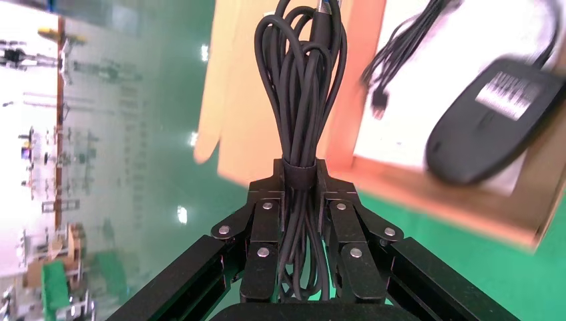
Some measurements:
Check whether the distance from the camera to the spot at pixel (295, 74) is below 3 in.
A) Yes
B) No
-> B) No
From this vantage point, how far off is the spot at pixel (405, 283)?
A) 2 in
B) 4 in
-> B) 4 in
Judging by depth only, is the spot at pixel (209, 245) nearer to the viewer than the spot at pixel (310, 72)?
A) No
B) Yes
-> B) Yes
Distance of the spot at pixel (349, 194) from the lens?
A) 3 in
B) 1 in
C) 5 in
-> C) 5 in
